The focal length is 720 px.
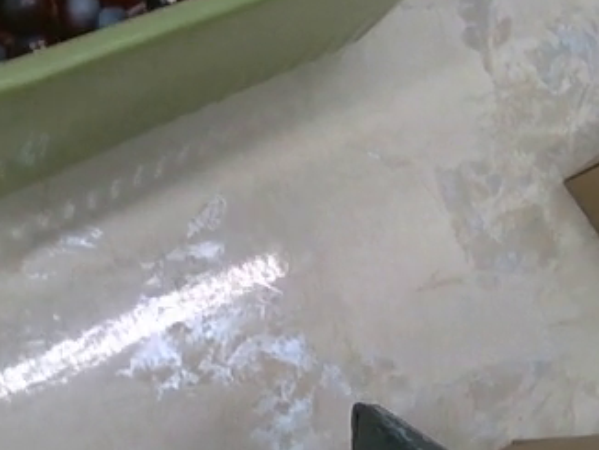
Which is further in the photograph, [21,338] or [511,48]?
[511,48]

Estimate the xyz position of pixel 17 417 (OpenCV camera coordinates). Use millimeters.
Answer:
(-137, 94, 328)

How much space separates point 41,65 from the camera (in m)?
0.21

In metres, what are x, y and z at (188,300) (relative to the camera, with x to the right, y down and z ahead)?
(-0.060, 0.041, 0.383)

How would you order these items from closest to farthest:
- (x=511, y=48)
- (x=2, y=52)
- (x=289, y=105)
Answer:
(x=2, y=52) < (x=289, y=105) < (x=511, y=48)

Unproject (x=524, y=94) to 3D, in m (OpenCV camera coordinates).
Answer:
(0.153, -0.088, 0.530)

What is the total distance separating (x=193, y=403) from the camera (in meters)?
0.37

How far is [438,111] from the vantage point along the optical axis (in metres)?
0.49

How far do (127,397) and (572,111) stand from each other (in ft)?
1.23

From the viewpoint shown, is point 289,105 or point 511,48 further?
point 511,48

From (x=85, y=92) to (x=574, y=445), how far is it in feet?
0.97

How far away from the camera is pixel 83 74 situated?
243 millimetres

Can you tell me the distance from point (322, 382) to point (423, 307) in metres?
0.08

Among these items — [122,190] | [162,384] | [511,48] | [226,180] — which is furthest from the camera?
[511,48]

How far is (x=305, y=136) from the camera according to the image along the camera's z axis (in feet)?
1.47

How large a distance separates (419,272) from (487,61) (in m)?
0.17

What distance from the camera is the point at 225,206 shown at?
0.41 m

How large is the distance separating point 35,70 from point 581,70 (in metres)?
0.45

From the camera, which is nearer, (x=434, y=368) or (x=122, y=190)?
(x=122, y=190)

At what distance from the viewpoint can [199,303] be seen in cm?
38.5

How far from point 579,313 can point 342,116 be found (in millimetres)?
201

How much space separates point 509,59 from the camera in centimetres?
53.4

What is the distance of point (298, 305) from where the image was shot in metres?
0.41
